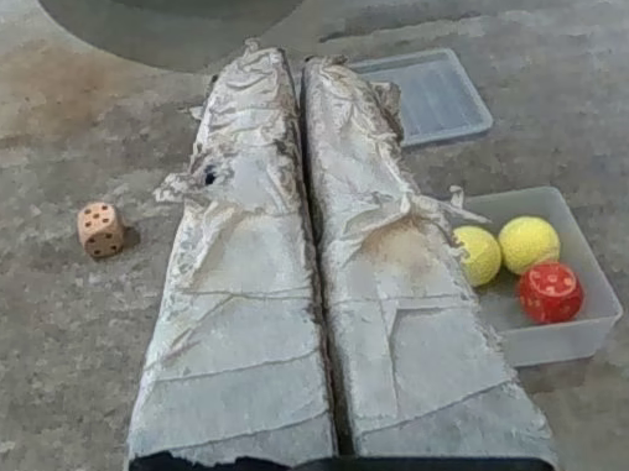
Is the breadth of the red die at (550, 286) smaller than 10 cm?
Yes
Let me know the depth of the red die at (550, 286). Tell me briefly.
The range from the camera to the red die at (550, 286) is 81.7 cm.
